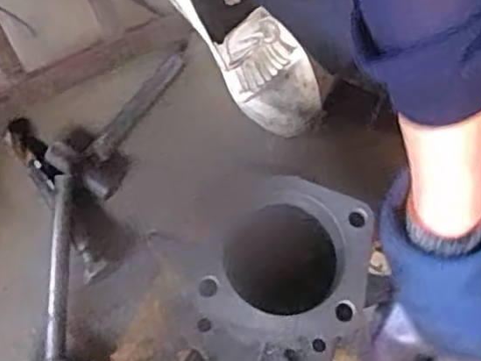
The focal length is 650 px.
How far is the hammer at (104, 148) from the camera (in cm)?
66.8
